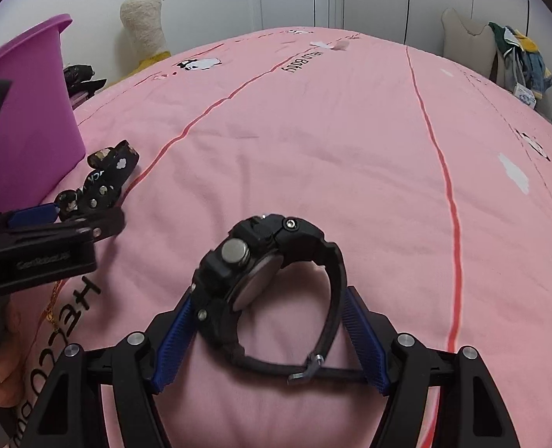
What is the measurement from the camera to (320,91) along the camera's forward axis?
270mm

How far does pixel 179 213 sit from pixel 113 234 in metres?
0.05

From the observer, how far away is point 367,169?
0.17 m

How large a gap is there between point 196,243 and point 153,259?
0.094 ft

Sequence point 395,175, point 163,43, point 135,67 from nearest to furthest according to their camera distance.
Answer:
point 395,175
point 163,43
point 135,67

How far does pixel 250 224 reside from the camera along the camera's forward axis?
0.09m

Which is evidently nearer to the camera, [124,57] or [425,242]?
[425,242]

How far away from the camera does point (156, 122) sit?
232mm

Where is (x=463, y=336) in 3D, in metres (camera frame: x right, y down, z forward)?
(0.104, 0.060, 0.091)

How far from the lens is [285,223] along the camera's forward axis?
9.3 cm

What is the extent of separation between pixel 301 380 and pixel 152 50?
5.580 ft

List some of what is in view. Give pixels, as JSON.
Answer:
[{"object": "chunky black plastic wristwatch", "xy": [267, 281]}, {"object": "purple plastic bin", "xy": [26, 126]}]

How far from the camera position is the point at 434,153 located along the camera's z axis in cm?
19.1

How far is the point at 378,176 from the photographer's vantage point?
0.548ft

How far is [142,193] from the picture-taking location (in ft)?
0.53

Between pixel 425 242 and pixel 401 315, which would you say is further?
pixel 425 242

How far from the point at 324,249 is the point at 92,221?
0.13 metres

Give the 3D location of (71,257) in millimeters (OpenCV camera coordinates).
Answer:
(-93, 14, 78)
